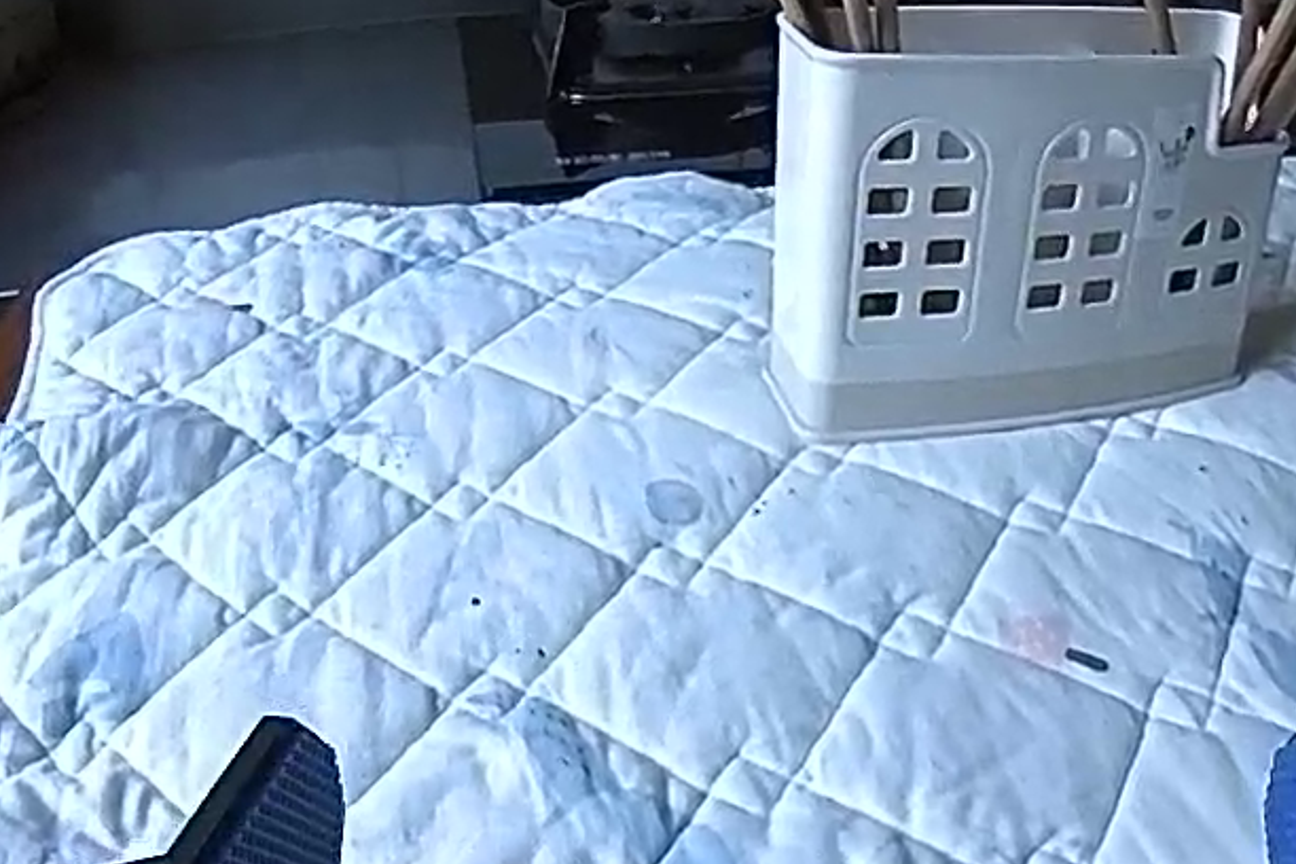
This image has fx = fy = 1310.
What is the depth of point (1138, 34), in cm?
49.0
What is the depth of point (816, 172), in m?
0.43
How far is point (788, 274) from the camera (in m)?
0.46
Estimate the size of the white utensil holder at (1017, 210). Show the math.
Real size ~ 15.7 cm
Opposite edges: (1026, 7), (1026, 422)
Apparent size = 422 - 7 = 415 px
